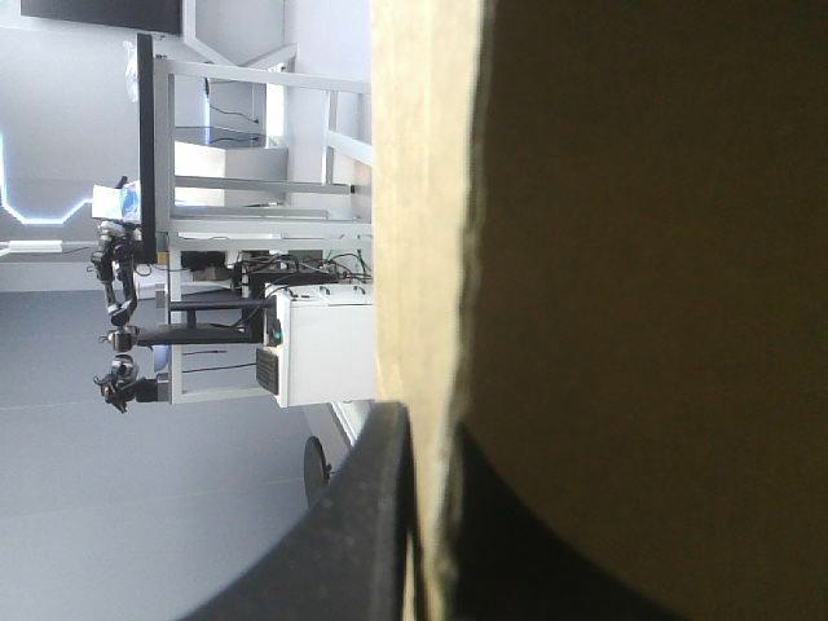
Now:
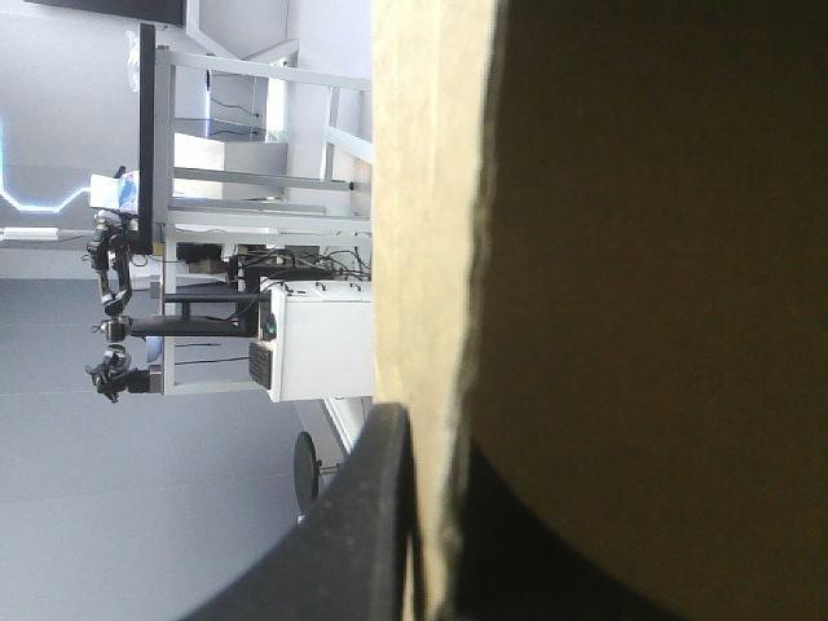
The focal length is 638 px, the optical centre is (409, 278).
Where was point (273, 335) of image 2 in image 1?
[279, 341]
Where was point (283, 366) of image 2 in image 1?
[290, 372]
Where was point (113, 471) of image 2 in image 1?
[123, 481]
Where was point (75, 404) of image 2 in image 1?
[84, 415]
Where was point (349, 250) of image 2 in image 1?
[353, 253]
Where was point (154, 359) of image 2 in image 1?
[161, 367]
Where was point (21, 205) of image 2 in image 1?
[25, 218]
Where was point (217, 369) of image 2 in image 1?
[224, 376]
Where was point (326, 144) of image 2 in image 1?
[326, 148]
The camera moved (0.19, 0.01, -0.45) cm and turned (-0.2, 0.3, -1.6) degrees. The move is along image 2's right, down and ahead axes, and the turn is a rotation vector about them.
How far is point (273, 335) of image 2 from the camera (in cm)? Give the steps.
In image 1: (279, 341)
Lens distortion: small
Without the rotation = (279, 341) rotated by (0.2, -0.3, 1.6) degrees = (274, 335)
Shift in x = 274 - 273 = 1 px, too small to triangulate
Depth ≈ 255.2 cm
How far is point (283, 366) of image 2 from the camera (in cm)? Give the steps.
In image 1: (290, 372)
Lens distortion: small
Without the rotation = (290, 372) rotated by (0.2, -0.3, 1.6) degrees = (284, 366)
Shift in x = 284 - 283 = 1 px, too small to triangulate
Depth ≈ 254.3 cm
